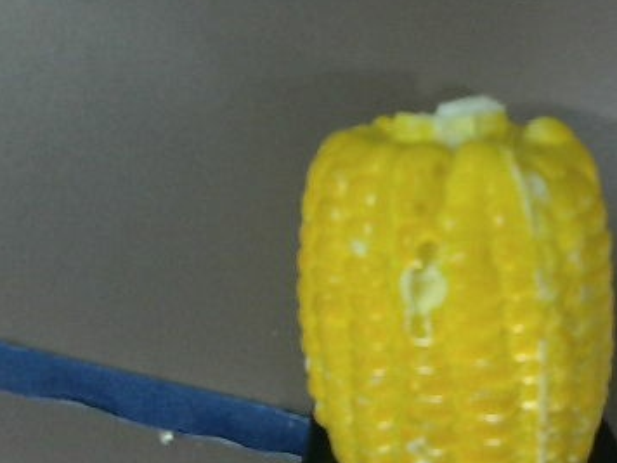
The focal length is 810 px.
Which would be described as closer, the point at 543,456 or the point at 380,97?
the point at 543,456

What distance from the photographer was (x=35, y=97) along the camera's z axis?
16.2 cm

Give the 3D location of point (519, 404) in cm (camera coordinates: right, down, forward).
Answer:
(3.1, 2.6, 12.0)

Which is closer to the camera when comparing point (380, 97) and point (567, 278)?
point (567, 278)

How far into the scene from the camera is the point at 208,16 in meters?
0.155

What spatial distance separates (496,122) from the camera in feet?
0.414

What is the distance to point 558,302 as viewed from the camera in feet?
0.388

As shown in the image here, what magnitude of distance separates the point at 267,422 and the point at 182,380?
0.020 m

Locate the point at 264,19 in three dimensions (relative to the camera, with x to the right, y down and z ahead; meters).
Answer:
(-0.009, -0.041, 0.154)

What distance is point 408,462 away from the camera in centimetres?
12.5

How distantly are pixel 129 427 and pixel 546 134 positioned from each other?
0.107 m

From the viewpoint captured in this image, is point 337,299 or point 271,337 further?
point 271,337

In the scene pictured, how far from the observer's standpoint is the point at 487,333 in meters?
0.118

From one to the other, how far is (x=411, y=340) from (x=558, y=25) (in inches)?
2.80

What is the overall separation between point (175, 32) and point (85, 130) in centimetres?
2.6

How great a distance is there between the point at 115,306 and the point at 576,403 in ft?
0.309

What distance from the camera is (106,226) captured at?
0.168 metres

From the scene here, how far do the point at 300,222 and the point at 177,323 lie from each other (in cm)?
3.3

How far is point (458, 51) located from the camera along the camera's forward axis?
0.153 meters

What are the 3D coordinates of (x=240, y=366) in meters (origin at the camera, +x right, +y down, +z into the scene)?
(-0.014, 0.028, 0.174)

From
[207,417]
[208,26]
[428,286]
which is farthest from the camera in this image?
[207,417]

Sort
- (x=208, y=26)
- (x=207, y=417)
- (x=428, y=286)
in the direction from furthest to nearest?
(x=207, y=417), (x=208, y=26), (x=428, y=286)

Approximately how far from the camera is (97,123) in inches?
6.40
